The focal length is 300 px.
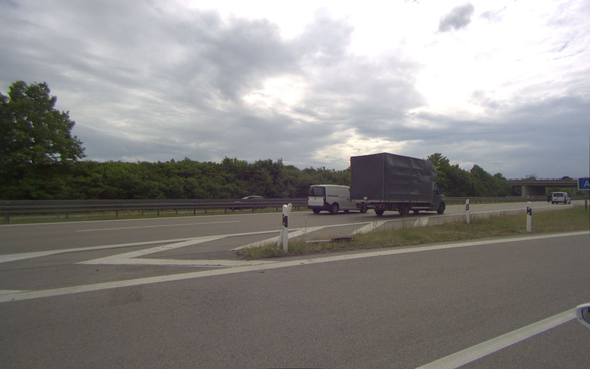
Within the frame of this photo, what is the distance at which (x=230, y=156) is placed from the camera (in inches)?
1787

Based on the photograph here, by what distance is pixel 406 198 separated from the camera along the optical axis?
17.4 metres

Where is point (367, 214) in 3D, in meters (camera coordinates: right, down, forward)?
(3.98, 1.50, 17.08)

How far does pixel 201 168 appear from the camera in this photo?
4142 cm

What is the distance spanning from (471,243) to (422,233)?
4.71 ft

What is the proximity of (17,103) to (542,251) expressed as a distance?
38.2 metres

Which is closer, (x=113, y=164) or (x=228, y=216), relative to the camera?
(x=228, y=216)

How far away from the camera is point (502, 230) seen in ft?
33.9

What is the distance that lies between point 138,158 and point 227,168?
11513mm

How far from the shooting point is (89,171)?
30360 mm

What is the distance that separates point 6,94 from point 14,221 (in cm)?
2542

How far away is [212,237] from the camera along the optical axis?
8.77m

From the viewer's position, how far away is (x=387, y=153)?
53.3ft

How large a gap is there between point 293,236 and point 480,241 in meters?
5.20

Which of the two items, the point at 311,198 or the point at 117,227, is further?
the point at 311,198

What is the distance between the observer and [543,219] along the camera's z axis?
1462cm

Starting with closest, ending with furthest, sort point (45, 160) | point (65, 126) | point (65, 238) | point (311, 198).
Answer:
point (65, 238) < point (311, 198) < point (45, 160) < point (65, 126)

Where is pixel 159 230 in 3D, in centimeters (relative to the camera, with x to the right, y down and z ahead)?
(-449, 137, 984)

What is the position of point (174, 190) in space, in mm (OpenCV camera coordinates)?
(-14014, 444, 34400)

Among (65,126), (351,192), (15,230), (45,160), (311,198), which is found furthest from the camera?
(65,126)

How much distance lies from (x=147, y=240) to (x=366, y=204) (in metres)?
10.6

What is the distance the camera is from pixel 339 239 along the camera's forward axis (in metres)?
7.79

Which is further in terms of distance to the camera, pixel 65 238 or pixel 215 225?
pixel 215 225
